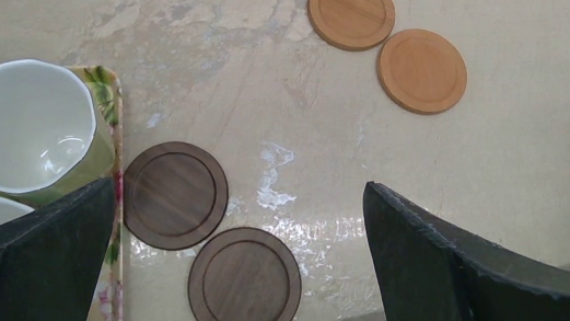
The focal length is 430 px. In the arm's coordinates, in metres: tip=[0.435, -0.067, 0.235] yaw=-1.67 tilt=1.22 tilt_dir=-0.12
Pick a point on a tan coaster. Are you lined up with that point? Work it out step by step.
Tan coaster: pixel (421, 70)
Spot straight below the gripper: (228, 246)
Gap right in the picture ≈ 0.183 m
Gap up in the picture ≈ 0.166 m
Picture right, in the arm's axes = (cos(yaw), sin(yaw)) = (cos(-1.67), sin(-1.67)) = (-0.099, -0.995)
Picture up, in the arm's axes = (-sin(yaw), cos(yaw)) = (0.995, -0.099)
Move = gap right × picture right + gap up × picture up = 0.183 × (-0.099, -0.995) + 0.166 × (0.995, -0.099) = (0.147, -0.199) m
Target = tip + move = (0.435, -0.067) + (0.147, -0.199) = (0.582, -0.266) m
Length of the move = √(0.147² + (-0.199)²) = 0.247 m
Lined up (within 0.02 m)? 0.247 ≥ 0.02, so no
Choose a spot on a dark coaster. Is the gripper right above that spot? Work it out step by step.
Dark coaster: pixel (175, 185)
Spot straight below the gripper: (228, 246)
Gap right in the picture ≈ -0.046 m
Gap up in the picture ≈ 0.049 m
Picture right, in the arm's axes = (cos(yaw), sin(yaw)) = (cos(-1.67), sin(-1.67)) = (-0.099, -0.995)
Picture up, in the arm's axes = (-sin(yaw), cos(yaw)) = (0.995, -0.099)
Move = gap right × picture right + gap up × picture up = -0.046 × (-0.099, -0.995) + 0.049 × (0.995, -0.099) = (0.053, 0.041) m
Target = tip + move = (0.435, -0.067) + (0.053, 0.041) = (0.488, -0.026) m
Length of the move = √(0.053² + 0.041²) = 0.067 m
Lined up (within 0.02 m)? 0.067 ≥ 0.02, so no
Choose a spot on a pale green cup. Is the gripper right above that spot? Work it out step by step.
Pale green cup: pixel (30, 136)
Spot straight below the gripper: (228, 246)
Gap right in the picture ≈ -0.153 m
Gap up in the picture ≈ 0.075 m
Picture right, in the arm's axes = (cos(yaw), sin(yaw)) = (cos(-1.67), sin(-1.67)) = (-0.099, -0.995)
Picture up, in the arm's axes = (-sin(yaw), cos(yaw)) = (0.995, -0.099)
Move = gap right × picture right + gap up × picture up = -0.153 × (-0.099, -0.995) + 0.075 × (0.995, -0.099) = (0.090, 0.145) m
Target = tip + move = (0.435, -0.067) + (0.090, 0.145) = (0.525, 0.078) m
Length of the move = √(0.090² + 0.145²) = 0.171 m
Lined up (within 0.02 m)? 0.171 ≥ 0.02, so no
